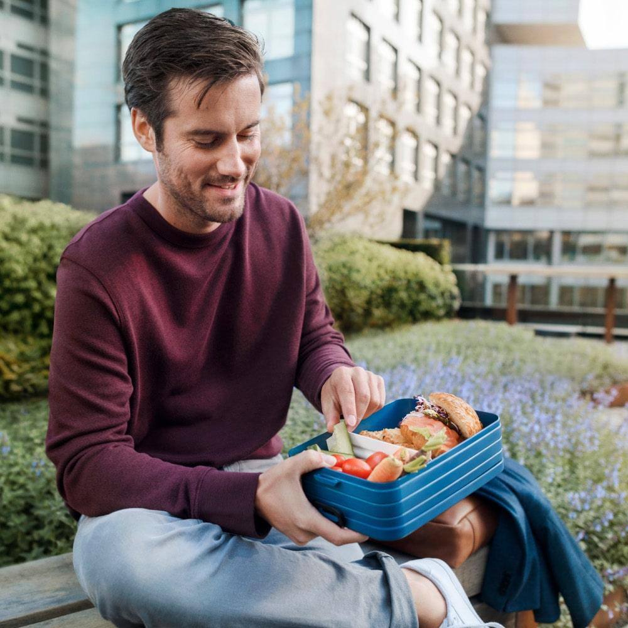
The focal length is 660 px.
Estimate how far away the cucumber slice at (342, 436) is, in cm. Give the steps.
Edges: (340, 419), (349, 457)
Actual size ≈ 9.3 cm
Size in pixels = √((349 − 340)² + (457 − 419)²) = 39 px
Distance from the camera = focal length × actual size ÷ size in pixels = 660 × 9.3 ÷ 39 = 157.4 cm
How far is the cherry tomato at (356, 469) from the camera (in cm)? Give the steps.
Edges: (342, 463), (371, 472)
Actual size ≈ 6.4 cm
Size in pixels = √((371 − 342)² + (472 − 463)²) = 30 px
Distance from the camera = focal length × actual size ÷ size in pixels = 660 × 6.4 ÷ 30 = 140.8 cm
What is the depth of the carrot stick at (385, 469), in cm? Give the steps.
Edges: (371, 471), (403, 471)
Actual size ≈ 6.3 cm
Size in pixels = 403 − 371 = 32 px
Distance from the camera = focal length × actual size ÷ size in pixels = 660 × 6.3 ÷ 32 = 129.9 cm
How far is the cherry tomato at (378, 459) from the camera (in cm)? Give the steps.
Edges: (371, 469), (388, 454)
Actual size ≈ 4.8 cm
Size in pixels = √((388 − 371)² + (469 − 454)²) = 23 px
Distance from the camera = focal length × actual size ÷ size in pixels = 660 × 4.8 ÷ 23 = 137.7 cm
